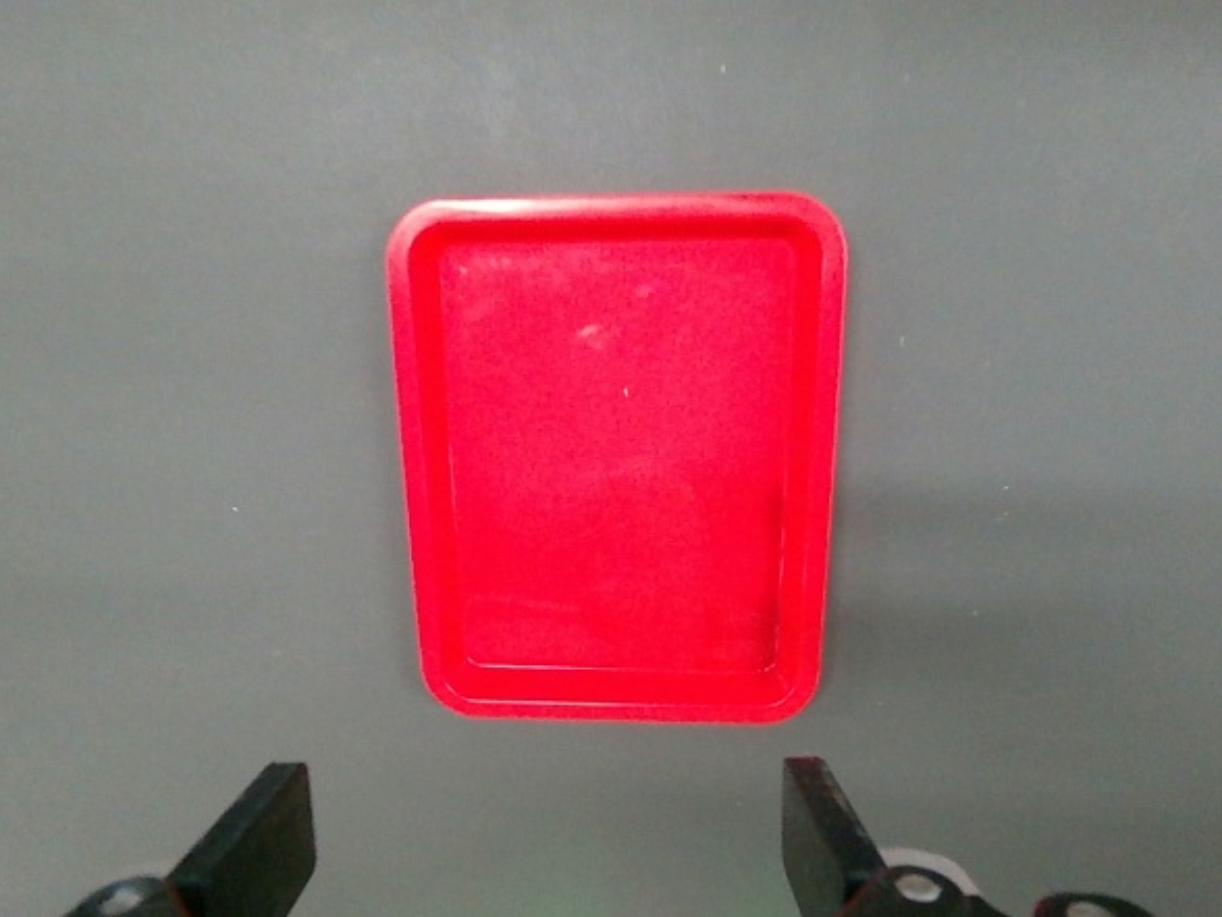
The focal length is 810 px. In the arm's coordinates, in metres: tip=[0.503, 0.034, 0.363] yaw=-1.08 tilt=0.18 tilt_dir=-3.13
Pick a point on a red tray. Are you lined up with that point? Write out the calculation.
Red tray: at (616, 458)
Going straight down, the gripper lands at: (633, 461)
Gap right in the picture ≈ -0.012 m
Gap up in the picture ≈ 0.002 m
Picture right, in the arm's axes = (cos(yaw), sin(yaw)) = (cos(-1.08), sin(-1.08)) = (0.471, -0.882)
Picture up, in the arm's axes = (-sin(yaw), cos(yaw)) = (0.882, 0.471)
Move = gap right · picture right + gap up · picture up = -0.012 · (0.471, -0.882) + 0.002 · (0.882, 0.471) = (-0.004, 0.012) m
Target = tip + move = (0.503, 0.034) + (-0.004, 0.012) = (0.499, 0.046) m
Length of the move = √((-0.004)² + 0.012²) = 0.013 m
Lined up (within 0.02 m)? 0.013 < 0.02, so yes
